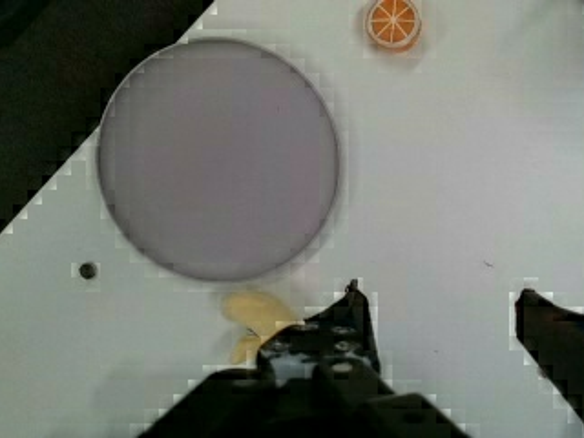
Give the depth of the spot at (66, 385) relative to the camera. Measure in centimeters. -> The spot at (66, 385) has a depth from the camera of 55.2 cm.
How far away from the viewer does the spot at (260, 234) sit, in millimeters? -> From where the picture was taken, the spot at (260, 234) is about 522 mm away.
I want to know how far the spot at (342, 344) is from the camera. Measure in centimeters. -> The spot at (342, 344) sits 12.4 cm from the camera.
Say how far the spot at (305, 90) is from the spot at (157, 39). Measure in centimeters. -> The direct distance between the spot at (305, 90) and the spot at (157, 39) works out to 85.0 cm.
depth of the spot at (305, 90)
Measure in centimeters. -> The distance between the lens and the spot at (305, 90) is 52.3 cm.
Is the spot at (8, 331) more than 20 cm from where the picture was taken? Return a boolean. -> true
